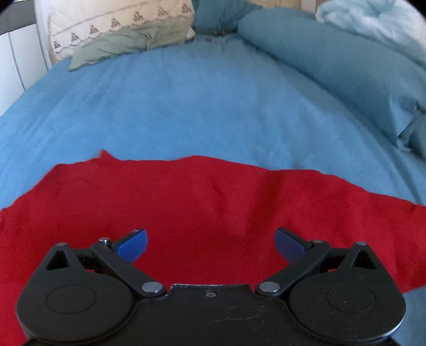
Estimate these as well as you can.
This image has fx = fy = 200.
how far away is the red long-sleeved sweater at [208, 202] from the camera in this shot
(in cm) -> approximately 19.3 cm
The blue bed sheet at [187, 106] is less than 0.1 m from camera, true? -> no
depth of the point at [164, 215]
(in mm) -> approximately 181 mm
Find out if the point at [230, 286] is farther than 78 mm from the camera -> no
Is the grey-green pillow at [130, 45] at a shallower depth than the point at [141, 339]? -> no
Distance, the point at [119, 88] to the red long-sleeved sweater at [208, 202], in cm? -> approximately 41.0 cm
